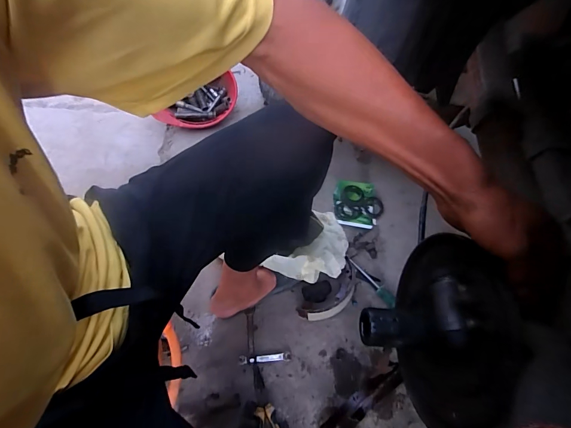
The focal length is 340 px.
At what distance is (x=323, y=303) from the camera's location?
83.1cm

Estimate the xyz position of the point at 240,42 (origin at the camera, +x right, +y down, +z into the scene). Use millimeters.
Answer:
(-37, -142, 285)

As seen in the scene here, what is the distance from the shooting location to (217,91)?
115.5 centimetres

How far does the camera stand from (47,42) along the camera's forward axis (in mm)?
221

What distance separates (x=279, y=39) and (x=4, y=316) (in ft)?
0.938

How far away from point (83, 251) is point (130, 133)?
807mm

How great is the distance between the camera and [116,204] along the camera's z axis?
51.3cm

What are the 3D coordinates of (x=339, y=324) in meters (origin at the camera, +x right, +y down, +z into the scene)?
(0.131, 0.265, 0.827)

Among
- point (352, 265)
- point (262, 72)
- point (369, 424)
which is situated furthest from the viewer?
point (352, 265)

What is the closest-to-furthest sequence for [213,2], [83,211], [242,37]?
1. [213,2]
2. [242,37]
3. [83,211]

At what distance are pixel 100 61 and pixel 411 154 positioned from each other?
0.270 m

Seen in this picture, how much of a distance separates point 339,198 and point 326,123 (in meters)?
0.682

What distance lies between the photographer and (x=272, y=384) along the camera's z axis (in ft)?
2.443

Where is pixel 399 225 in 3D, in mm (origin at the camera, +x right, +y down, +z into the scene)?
(323, 32, 975)

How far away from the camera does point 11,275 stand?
22.6 centimetres

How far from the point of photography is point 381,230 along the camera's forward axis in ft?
3.196

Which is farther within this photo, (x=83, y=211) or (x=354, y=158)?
(x=354, y=158)

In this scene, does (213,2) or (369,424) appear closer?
(213,2)

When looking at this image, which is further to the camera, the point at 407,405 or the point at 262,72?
the point at 407,405

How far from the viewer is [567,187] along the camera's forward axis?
0.370 meters

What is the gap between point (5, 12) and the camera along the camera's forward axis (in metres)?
0.190

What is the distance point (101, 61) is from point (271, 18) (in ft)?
0.443

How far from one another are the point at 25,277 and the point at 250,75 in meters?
1.198
